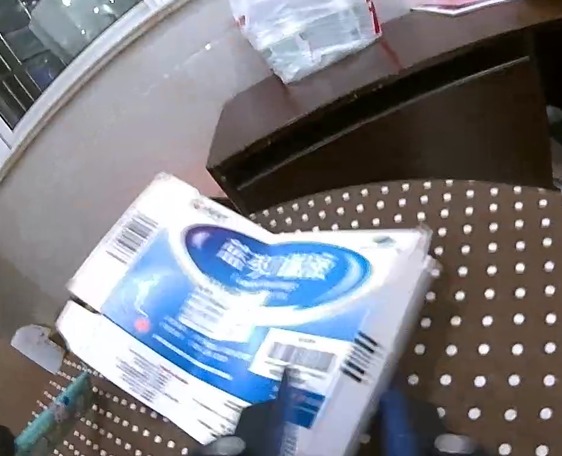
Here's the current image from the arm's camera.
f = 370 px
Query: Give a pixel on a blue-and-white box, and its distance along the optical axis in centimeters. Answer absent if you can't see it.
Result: (x=242, y=302), 18.8 centimetres
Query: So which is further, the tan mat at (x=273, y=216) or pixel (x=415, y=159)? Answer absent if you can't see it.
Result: absent
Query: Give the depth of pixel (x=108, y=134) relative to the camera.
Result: Pixel (x=108, y=134) sits about 92.6 centimetres away.
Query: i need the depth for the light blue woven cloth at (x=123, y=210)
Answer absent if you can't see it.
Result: absent
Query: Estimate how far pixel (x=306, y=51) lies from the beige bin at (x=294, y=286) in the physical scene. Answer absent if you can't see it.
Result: absent
